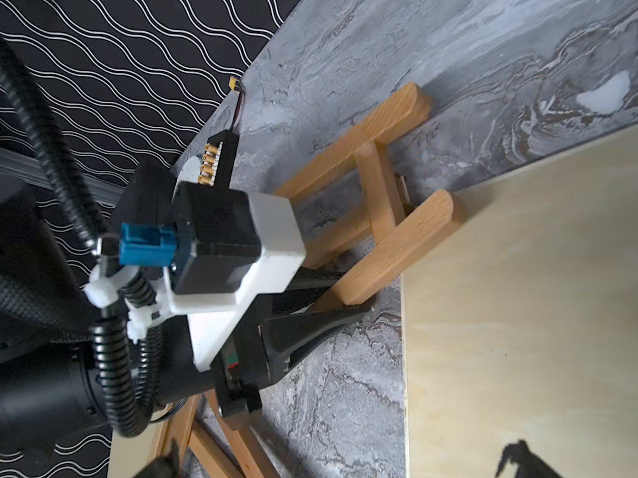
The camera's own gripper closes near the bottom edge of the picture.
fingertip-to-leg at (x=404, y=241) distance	5.4 inches.
